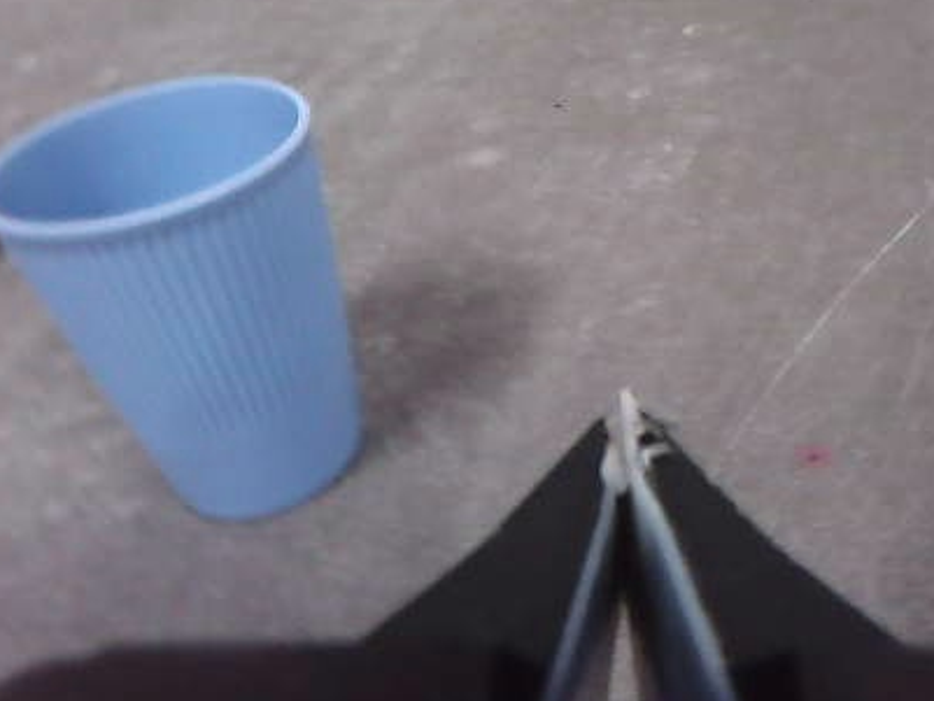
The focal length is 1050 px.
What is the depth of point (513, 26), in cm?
60.6
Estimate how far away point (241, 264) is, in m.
0.252
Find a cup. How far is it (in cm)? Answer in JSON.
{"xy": [180, 282], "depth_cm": 24.6}
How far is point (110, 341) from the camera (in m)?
0.256
